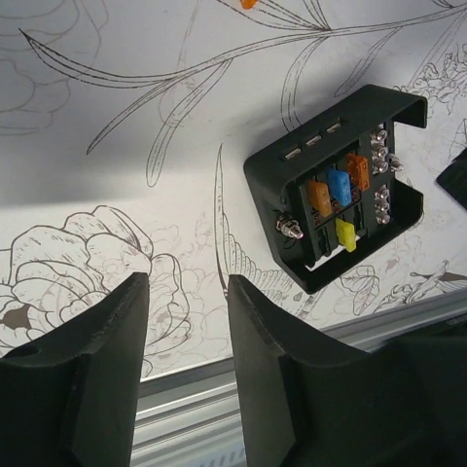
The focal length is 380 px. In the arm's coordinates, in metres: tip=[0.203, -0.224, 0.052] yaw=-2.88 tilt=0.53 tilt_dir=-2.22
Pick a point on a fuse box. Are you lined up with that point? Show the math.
Fuse box: pixel (332, 201)
Going straight down, the gripper lands at: (136, 223)
Error right in the image: about 0.095 m
Error up in the image: about 0.004 m
Image right, in the arm's axes = (cos(yaw), sin(yaw)) = (cos(-2.88), sin(-2.88)) = (-0.966, -0.259)
Image up, in the arm's axes = (-sin(yaw), cos(yaw)) = (0.259, -0.966)
Move = error right * image right + error up * image up = 0.095 * (-0.966, -0.259) + 0.004 * (0.259, -0.966) = (-0.091, -0.028) m
Goal = tip + move = (0.203, -0.224) + (-0.091, -0.028) = (0.112, -0.252) m
Length of the move = sqrt((-0.091)^2 + (-0.028)^2) = 0.095 m
Lined up (within 0.02 m)? 0.095 >= 0.02, so no
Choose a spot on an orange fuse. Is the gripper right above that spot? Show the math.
Orange fuse: pixel (317, 189)
Going straight down, the gripper lands at: (136, 223)
Error right in the image: about 0.083 m
Error up in the image: about 0.015 m
Image right, in the arm's axes = (cos(yaw), sin(yaw)) = (cos(-2.88), sin(-2.88)) = (-0.966, -0.259)
Image up, in the arm's axes = (-sin(yaw), cos(yaw)) = (0.259, -0.966)
Move = error right * image right + error up * image up = 0.083 * (-0.966, -0.259) + 0.015 * (0.259, -0.966) = (-0.076, -0.036) m
Goal = tip + move = (0.203, -0.224) + (-0.076, -0.036) = (0.127, -0.260) m
Length of the move = sqrt((-0.076)^2 + (-0.036)^2) = 0.084 m
Lined up (within 0.02 m)? 0.084 >= 0.02, so no
